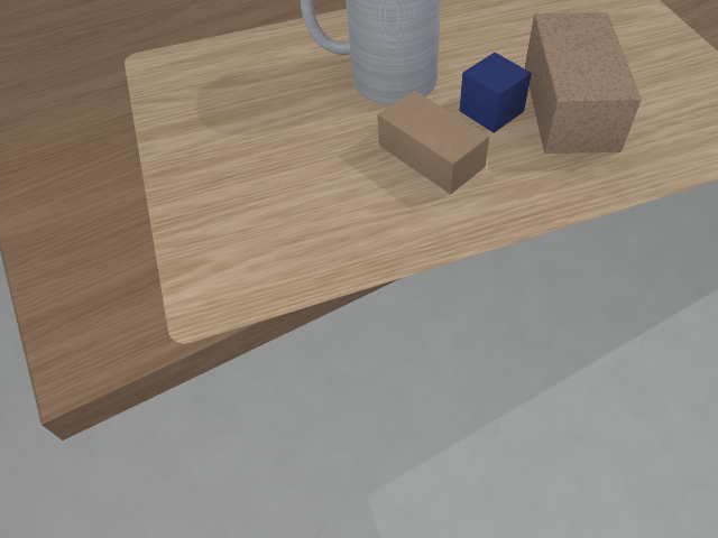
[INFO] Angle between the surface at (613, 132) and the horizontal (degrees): 90°
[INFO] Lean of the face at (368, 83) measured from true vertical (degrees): 0°
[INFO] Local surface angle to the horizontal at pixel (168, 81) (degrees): 0°
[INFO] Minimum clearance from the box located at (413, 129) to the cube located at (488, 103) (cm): 3.4 cm
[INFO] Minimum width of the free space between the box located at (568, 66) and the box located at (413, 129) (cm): 4.8 cm
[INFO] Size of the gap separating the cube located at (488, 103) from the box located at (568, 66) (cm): 0.8 cm
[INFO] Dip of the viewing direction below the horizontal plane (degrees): 54°
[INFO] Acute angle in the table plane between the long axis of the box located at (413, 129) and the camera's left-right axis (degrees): 47°
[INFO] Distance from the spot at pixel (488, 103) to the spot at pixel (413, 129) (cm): 6.9 cm
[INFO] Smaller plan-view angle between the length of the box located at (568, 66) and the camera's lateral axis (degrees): 89°
